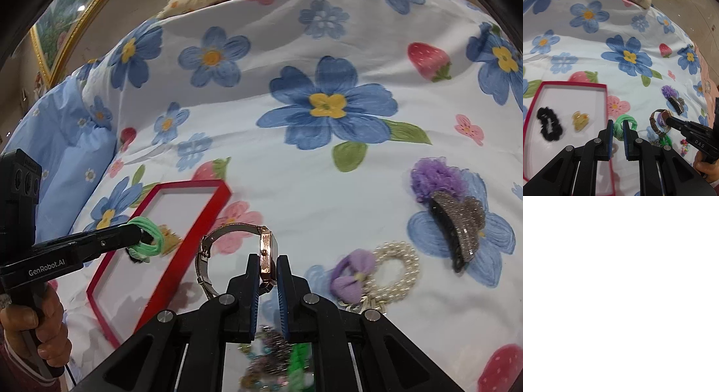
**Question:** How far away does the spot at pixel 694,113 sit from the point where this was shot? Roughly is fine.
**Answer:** 17 inches.

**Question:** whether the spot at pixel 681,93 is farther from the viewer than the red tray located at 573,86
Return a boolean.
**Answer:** True

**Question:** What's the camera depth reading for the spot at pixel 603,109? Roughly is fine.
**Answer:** 10 inches.

